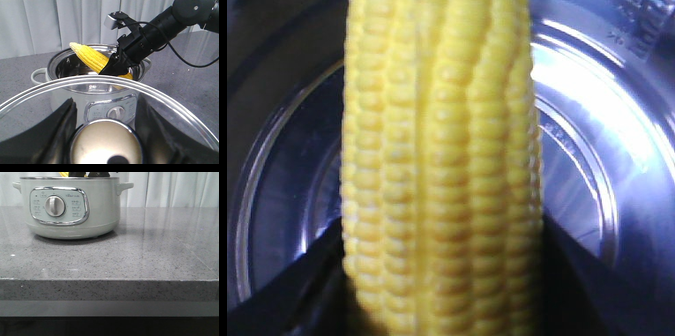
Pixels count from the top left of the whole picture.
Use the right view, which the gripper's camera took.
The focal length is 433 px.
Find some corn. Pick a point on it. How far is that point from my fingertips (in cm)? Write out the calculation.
Where the fingertips would meet: pixel (443, 247), depth ≈ 11.7 cm
Corn: pixel (440, 146), depth ≈ 8.3 cm
Forward = object depth − fingertip depth = 8.3 − 11.7 = -3.4 cm
Right of the fingertips ≈ -0.2 cm
Down from the fingertips ≈ -2.8 cm
Total distance = √(forward² + right² + down²) = √((-3.4)² + (-0.2)² + (-2.8)²) = 4.4 cm
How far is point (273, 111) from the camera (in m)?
0.188
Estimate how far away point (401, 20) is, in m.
0.086
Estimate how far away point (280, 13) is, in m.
0.167
